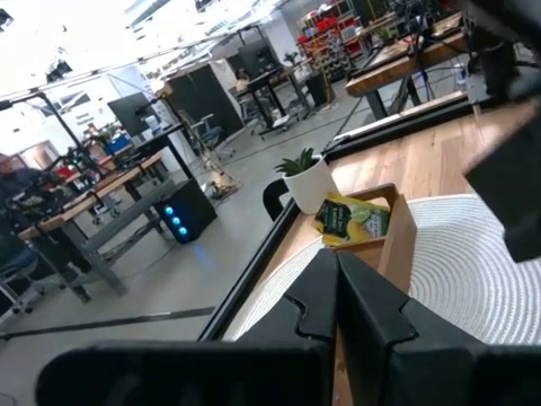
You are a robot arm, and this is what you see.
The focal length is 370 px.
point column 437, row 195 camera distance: 0.5 metres.
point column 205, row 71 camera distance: 5.2 metres.
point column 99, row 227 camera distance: 3.9 metres.
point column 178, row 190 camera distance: 3.7 metres.
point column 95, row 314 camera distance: 3.2 metres.
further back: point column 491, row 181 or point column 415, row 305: Point column 491, row 181.
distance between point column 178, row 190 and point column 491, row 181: 3.7 metres.
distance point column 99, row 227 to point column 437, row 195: 3.9 metres.
